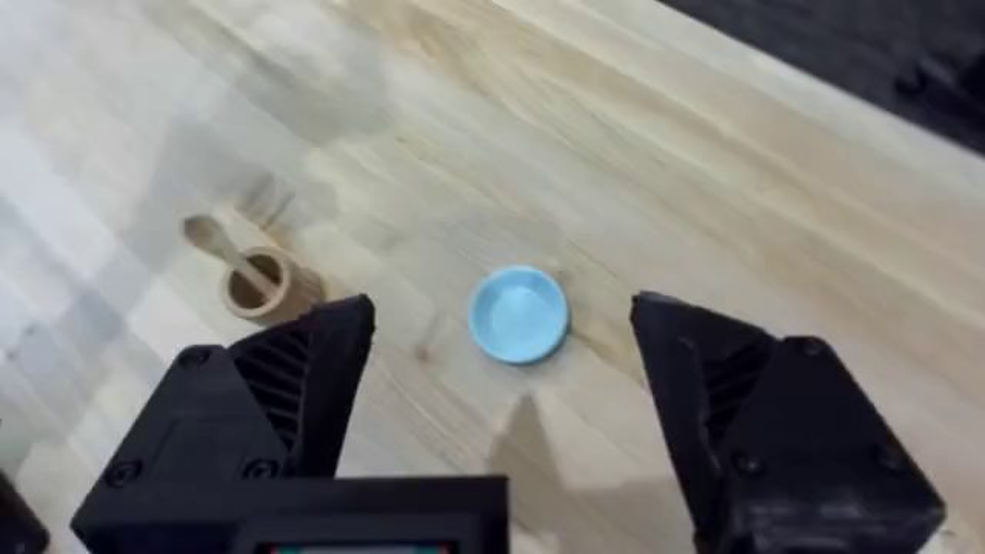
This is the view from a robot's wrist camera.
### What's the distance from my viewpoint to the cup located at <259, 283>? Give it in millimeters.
454 millimeters.

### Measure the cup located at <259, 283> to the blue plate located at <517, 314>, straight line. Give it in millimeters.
210 millimeters.

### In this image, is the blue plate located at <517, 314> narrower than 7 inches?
Yes.

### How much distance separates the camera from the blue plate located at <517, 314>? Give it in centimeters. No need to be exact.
45 centimeters.

